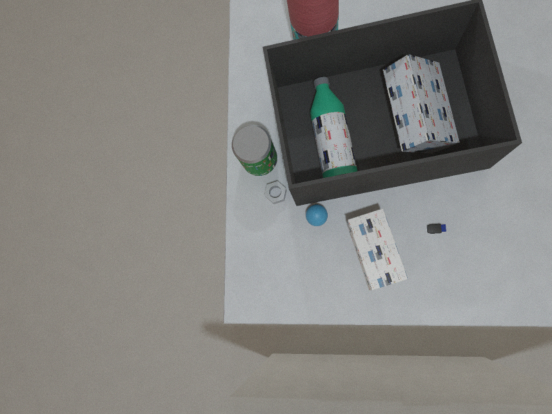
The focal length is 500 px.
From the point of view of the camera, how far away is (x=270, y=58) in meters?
0.91

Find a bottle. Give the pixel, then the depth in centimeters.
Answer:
(331,132), 93.6 centimeters

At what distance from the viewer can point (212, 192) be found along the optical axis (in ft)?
6.30

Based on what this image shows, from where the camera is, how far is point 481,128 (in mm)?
941

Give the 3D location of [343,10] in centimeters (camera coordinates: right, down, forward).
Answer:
(14.3, -41.4, 104.9)

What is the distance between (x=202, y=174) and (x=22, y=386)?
1.05 meters

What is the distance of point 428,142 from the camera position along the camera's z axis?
886 millimetres

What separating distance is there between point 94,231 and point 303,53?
4.410 ft

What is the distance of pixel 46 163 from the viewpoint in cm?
202.4

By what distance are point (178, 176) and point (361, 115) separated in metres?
1.10

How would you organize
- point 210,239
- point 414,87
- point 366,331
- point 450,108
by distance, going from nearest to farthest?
point 414,87 → point 450,108 → point 366,331 → point 210,239

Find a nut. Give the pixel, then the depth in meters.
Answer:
[272,186], 0.986 meters

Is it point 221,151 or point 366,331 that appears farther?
point 221,151

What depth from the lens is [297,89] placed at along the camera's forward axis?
3.375 feet

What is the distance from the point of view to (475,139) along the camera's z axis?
0.97 metres

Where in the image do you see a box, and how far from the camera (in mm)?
(420, 105), 881 mm

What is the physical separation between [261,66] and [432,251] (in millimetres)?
515

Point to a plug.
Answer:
[436, 228]

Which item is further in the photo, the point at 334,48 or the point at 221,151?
the point at 221,151

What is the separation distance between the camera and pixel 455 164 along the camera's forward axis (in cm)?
86.6

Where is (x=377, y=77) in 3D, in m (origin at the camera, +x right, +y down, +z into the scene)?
(0.206, -0.264, 1.013)
